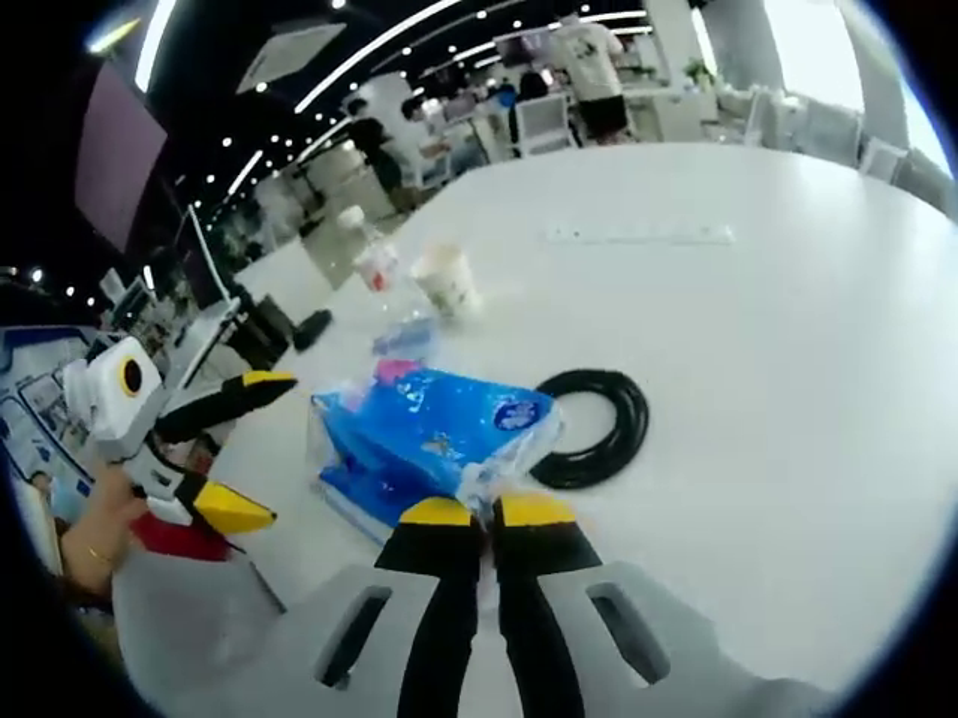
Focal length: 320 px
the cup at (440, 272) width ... 5.6 cm
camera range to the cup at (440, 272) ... 33.4 cm
